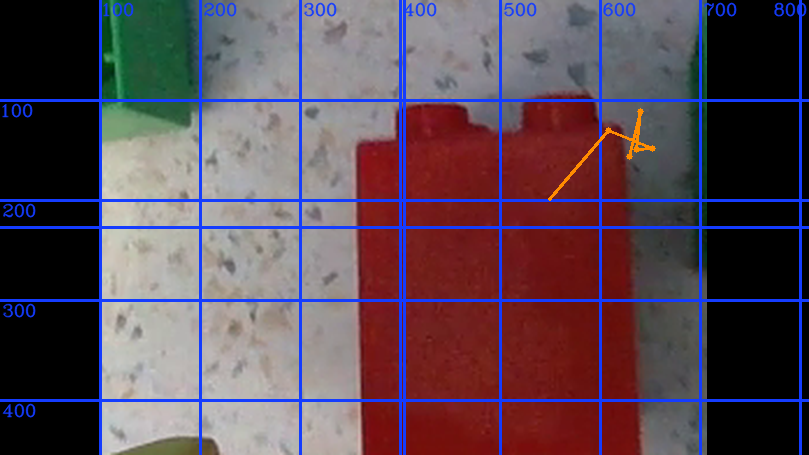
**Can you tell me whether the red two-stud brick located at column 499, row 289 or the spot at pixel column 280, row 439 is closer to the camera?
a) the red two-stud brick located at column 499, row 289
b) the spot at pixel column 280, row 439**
a) the red two-stud brick located at column 499, row 289

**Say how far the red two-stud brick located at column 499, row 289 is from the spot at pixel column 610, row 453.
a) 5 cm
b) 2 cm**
b) 2 cm

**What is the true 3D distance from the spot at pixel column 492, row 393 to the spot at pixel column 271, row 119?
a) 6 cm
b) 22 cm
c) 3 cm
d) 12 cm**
a) 6 cm

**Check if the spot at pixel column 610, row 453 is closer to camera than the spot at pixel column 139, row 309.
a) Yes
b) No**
a) Yes

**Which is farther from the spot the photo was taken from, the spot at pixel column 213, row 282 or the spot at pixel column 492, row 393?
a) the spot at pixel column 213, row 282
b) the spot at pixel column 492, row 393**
a) the spot at pixel column 213, row 282

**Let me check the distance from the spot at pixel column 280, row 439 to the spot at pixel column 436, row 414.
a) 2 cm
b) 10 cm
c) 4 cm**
c) 4 cm

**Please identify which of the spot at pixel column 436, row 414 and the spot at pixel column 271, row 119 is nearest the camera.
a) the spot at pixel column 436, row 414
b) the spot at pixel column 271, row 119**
a) the spot at pixel column 436, row 414

